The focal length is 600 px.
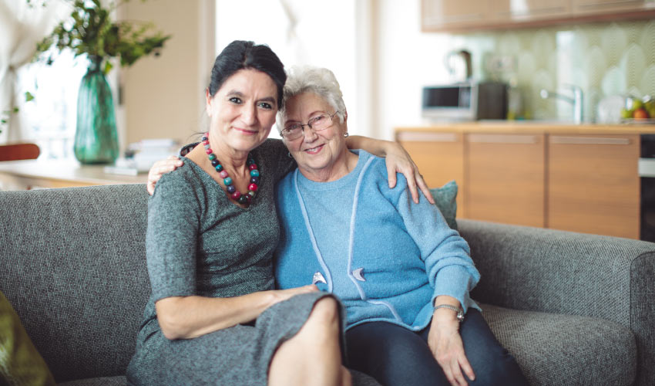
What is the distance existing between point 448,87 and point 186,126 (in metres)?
1.95

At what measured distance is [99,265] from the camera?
1.55 metres

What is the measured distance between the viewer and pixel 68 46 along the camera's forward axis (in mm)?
2568

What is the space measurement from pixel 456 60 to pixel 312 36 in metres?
1.17

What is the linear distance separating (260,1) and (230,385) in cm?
370

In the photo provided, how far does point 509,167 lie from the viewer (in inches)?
161

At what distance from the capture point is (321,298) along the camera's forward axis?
1.21 metres

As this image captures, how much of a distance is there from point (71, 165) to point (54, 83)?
82cm

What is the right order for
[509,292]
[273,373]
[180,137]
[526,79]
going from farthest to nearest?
[526,79], [180,137], [509,292], [273,373]

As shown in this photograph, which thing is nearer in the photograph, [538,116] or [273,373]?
[273,373]

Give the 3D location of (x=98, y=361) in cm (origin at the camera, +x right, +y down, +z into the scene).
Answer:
(-58, 42, 152)

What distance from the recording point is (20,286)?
144 centimetres

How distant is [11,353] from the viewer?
1.19 metres

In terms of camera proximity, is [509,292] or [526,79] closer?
[509,292]

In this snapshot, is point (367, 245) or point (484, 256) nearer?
point (367, 245)

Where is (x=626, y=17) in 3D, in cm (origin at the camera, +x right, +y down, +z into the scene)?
(200, -117, 404)

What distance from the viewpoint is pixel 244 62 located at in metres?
1.46

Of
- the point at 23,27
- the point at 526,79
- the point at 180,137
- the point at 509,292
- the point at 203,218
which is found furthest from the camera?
the point at 526,79

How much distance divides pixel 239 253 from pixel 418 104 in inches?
157

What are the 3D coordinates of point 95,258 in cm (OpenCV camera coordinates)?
(-59, 17, 155)

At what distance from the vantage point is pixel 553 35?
14.7ft

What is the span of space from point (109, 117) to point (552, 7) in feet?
10.0

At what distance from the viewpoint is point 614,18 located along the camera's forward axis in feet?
13.3
